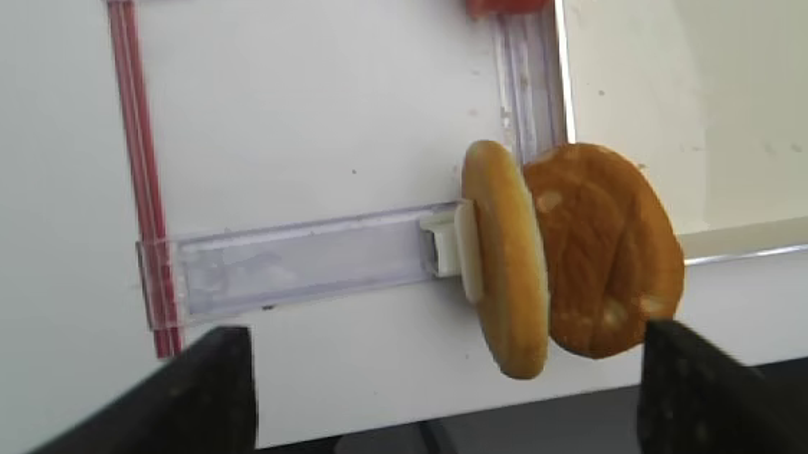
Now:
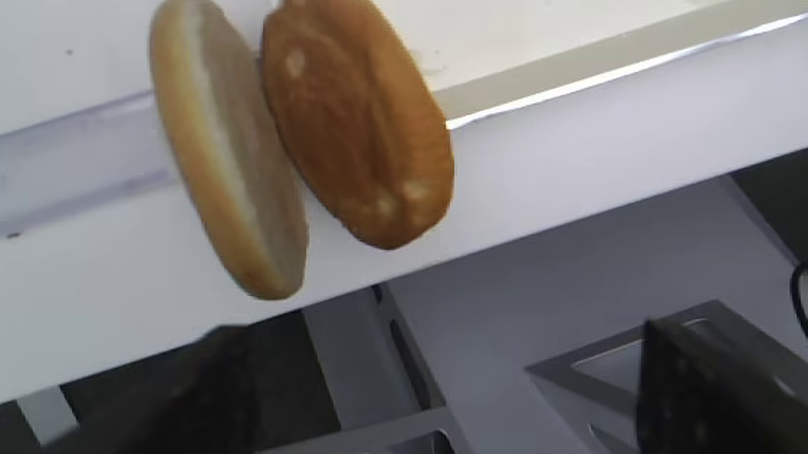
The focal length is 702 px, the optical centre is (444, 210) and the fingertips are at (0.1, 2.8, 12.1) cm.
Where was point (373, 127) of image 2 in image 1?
[622, 252]
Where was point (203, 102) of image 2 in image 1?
[530, 212]
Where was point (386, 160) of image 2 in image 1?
[628, 278]
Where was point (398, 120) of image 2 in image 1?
[651, 249]
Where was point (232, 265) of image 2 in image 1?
[521, 335]
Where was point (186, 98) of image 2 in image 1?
[519, 206]
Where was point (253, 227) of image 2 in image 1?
[545, 308]
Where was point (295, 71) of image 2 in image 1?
[545, 207]
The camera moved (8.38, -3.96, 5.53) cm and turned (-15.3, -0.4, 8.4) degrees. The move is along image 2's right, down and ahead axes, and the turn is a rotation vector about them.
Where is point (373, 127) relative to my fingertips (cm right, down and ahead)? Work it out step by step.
Same point in image 1: (622, 252)
Lens distortion: small
Without the rotation = (622, 252) rotated by (15.3, 0.4, -8.4) degrees = (622, 35)
Disparity in x = 622 − 373 = 249 px
Pixels from centre = 622 − 444 = 178 px
Depth = (focal length × move right − pixels from centre × move ahead) / disparity = (702 × 8.38 − 178 × 5.53) / 249 = (5882.76 − 984.34) / 249 = 4898.42 / 249 = 19.7 cm
Right of the camera = (x − centre x) × depth / focal length = (373 − 444) × 19.7 / 702 = -2.0 cm
Down from the camera = (y − centre y) × depth / focal length = (127 − 210) × 19.7 / 702 = -2.3 cm
Offset = (right, down, depth) − fingertips = (-2.0, -2.3, 19.7) − (0.1, 2.8, 12.1) = (-2.1, -5.1, 7.6) cm
Between the fingers? no
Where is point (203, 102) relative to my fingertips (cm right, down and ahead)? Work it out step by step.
Same point in image 1: (530, 212)
Lens distortion: small
Without the rotation = (530, 212) rotated by (15.3, 0.4, -8.4) degrees = (524, 7)
Disparity in x = 524 − 203 = 321 px
Pixels from centre = 524 − 444 = 80 px
Depth = (focal length × move right − pixels from centre × move ahead) / disparity = (702 × 8.38 − 80 × 5.53) / 321 = (5882.76 − 442.4) / 321 = 5440.36 / 321 = 16.9 cm
Right of the camera = (x − centre x) × depth / focal length = (203 − 444) × 16.9 / 702 = -5.8 cm
Down from the camera = (y − centre y) × depth / focal length = (102 − 210) × 16.9 / 702 = -2.6 cm
Offset = (right, down, depth) − fingertips = (-5.8, -2.6, 16.9) − (0.1, 2.8, 12.1) = (-5.9, -5.4, 4.8) cm
Between the fingers? no
